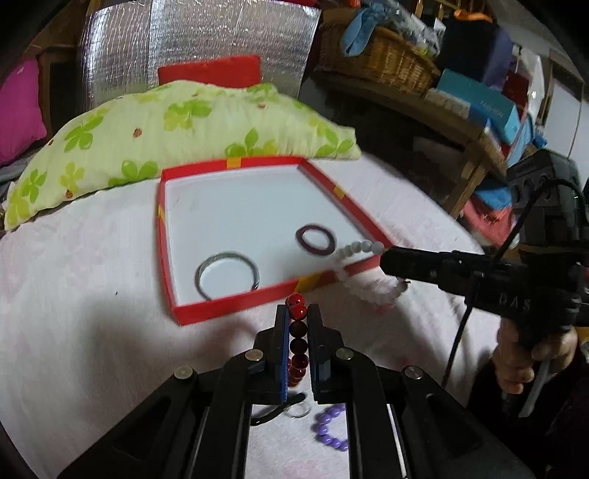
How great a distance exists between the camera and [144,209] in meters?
0.28

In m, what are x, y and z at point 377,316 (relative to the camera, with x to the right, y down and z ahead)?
(0.091, 0.069, 0.227)

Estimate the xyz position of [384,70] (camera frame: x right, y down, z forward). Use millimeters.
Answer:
(297, -597, 517)

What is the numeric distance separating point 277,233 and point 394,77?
2.341 ft

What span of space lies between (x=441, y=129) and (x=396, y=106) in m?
0.18

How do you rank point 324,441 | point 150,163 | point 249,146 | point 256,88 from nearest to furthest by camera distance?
point 324,441
point 150,163
point 249,146
point 256,88

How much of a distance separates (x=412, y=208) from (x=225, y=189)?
1.275 feet

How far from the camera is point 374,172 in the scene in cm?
54.9

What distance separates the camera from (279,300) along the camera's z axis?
0.720 ft

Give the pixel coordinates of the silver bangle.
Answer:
(227, 275)

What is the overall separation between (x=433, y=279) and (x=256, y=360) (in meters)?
0.12

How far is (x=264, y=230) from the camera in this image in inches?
11.03

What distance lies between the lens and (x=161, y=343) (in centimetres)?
16.2

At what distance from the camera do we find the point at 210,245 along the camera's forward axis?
0.808ft

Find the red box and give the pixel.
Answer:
[168, 265]

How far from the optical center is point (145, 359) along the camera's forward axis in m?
0.15

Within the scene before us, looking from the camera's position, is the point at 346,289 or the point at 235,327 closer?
the point at 235,327

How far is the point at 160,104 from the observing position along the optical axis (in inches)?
12.89

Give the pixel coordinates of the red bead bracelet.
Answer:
(297,343)

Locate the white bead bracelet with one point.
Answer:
[359, 248]

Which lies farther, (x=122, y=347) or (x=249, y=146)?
(x=249, y=146)
